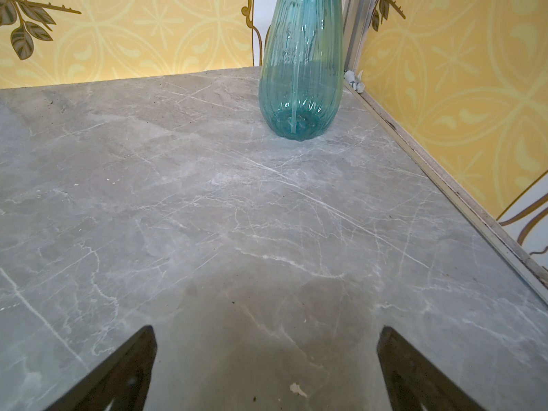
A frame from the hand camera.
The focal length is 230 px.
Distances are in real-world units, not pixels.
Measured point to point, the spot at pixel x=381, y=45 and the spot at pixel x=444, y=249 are 326 mm apart.
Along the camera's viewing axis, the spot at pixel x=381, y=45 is 382 mm out.
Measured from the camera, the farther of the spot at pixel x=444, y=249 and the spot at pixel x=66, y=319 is the spot at pixel x=444, y=249.
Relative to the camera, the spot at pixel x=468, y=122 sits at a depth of 282 mm.
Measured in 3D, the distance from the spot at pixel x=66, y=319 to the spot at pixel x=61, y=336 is 10 mm.
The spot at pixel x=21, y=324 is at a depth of 138 mm.
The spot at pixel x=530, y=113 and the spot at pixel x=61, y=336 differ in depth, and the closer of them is the spot at pixel x=61, y=336.
